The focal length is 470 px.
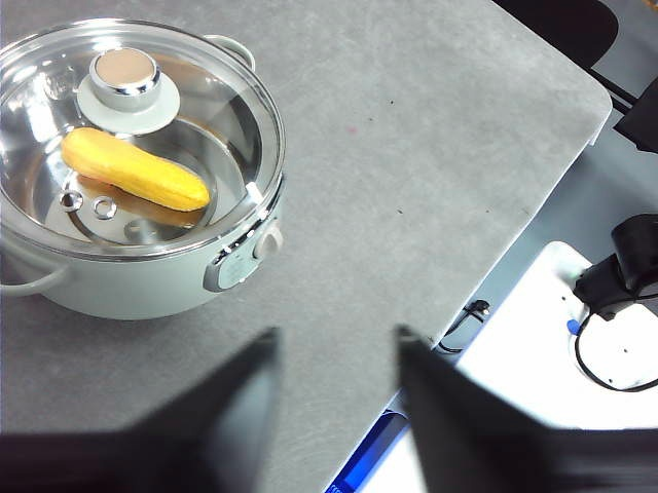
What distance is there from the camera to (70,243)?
1.025 ft

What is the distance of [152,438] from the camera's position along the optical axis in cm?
6.1

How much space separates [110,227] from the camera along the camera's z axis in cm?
42.5

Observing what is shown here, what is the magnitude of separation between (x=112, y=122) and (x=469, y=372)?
405 mm

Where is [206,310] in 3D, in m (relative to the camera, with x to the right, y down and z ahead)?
(-0.126, 0.061, 0.451)

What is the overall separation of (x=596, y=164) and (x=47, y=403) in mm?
2122

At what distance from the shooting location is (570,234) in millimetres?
1746

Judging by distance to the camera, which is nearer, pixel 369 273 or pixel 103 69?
pixel 103 69

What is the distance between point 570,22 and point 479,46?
3.488 ft

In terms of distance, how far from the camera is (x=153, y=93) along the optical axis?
1.103 ft

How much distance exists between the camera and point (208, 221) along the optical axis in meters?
0.451

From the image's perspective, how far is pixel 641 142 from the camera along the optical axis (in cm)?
137.9

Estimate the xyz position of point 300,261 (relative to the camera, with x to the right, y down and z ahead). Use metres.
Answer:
(-0.039, 0.015, 0.503)

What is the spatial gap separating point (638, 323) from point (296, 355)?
0.427 m

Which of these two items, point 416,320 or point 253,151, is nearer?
point 253,151

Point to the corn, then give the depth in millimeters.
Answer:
(135,171), 403 millimeters

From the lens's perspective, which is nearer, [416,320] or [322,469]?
[322,469]

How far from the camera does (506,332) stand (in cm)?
52.6
